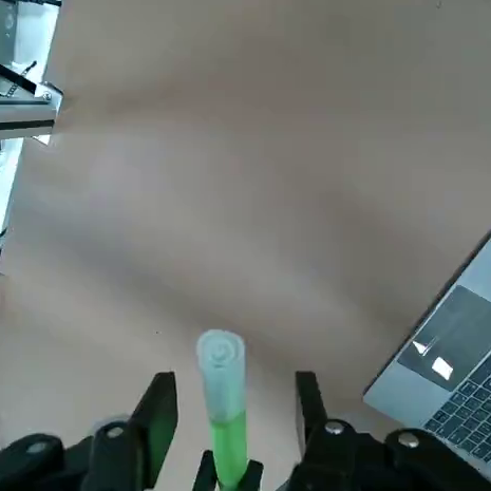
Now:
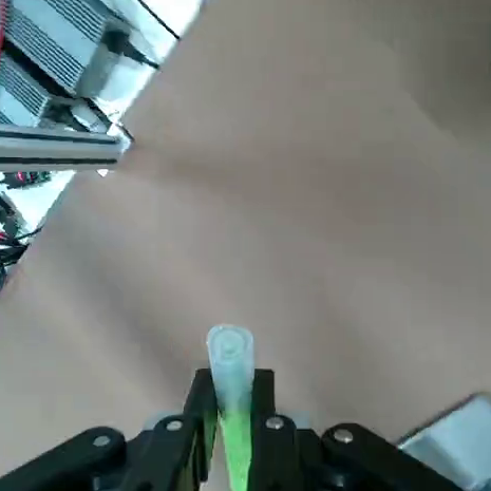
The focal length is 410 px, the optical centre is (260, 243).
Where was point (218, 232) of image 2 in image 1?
[182, 159]
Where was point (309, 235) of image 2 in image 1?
[275, 125]
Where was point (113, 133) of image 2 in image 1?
[40, 93]
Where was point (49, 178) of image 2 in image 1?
out of view
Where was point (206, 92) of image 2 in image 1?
[119, 11]
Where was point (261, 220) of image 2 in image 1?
[221, 128]
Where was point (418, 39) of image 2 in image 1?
out of view
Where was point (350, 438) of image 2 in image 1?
on the gripper
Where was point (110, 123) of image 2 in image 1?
[34, 85]
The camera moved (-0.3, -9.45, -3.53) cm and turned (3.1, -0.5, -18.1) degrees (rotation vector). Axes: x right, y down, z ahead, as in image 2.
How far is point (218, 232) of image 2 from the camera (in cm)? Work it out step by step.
In image 1: (182, 159)
Lens distortion: small
Corrected for the turn = (182, 159) rotated by (-3.1, 0.5, 18.1) degrees = (213, 162)
Disparity in y = 162 - 232 = -70 px
Pixels from centre = 162 - 243 = -81 px
Depth = (focal length * move down - pixels from centre * move ahead) / disparity = (410 * (-9.45) - (-81) * (-3.53)) / (-70) = (-3874.5 - 285.93) / (-70) = -4160.43 / (-70) = 59.4 cm
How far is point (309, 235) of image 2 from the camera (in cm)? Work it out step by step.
In image 1: (275, 125)
Lens distortion: small
Corrected for the turn = (275, 125) rotated by (-3.1, 0.5, 18.1) degrees = (310, 159)
Disparity in y = 159 - 235 = -76 px
Pixels from centre = 159 - 243 = -84 px
Depth = (focal length * move down - pixels from centre * move ahead) / disparity = (410 * (-9.45) - (-84) * (-3.53)) / (-76) = (-3874.5 - 296.52) / (-76) = -4171.02 / (-76) = 54.9 cm
